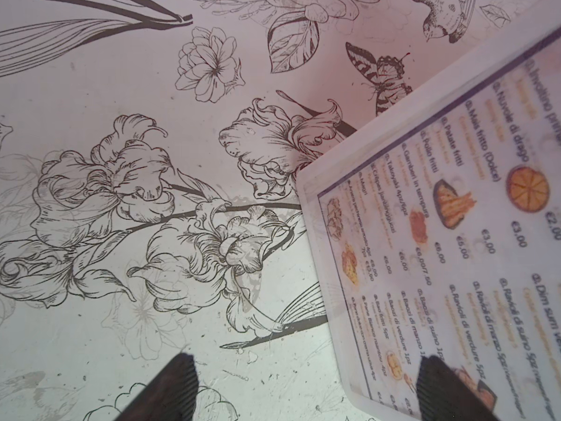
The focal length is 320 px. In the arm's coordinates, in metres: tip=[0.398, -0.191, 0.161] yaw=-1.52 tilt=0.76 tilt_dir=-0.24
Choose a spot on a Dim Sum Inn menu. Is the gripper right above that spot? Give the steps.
Dim Sum Inn menu: pixel (545, 240)
Where the gripper would land: (257, 319)
Error right in the picture ~ 0.085 m
Error up in the picture ~ 0.038 m
Picture right, in the arm's axes = (cos(yaw), sin(yaw)) = (cos(-1.52), sin(-1.52)) = (0.051, -0.999)
Picture up, in the arm's axes = (-sin(yaw), cos(yaw)) = (0.999, 0.051)
Move = error right * picture right + error up * picture up = 0.085 * (0.051, -0.999) + 0.038 * (0.999, 0.051) = (0.042, -0.083) m
Goal = tip + move = (0.398, -0.191) + (0.042, -0.083) = (0.440, -0.274) m
Length of the move = sqrt(0.042**2 + (-0.083)**2) = 0.093 m
Lined up (within 0.02 m)? 0.093 >= 0.02, so no
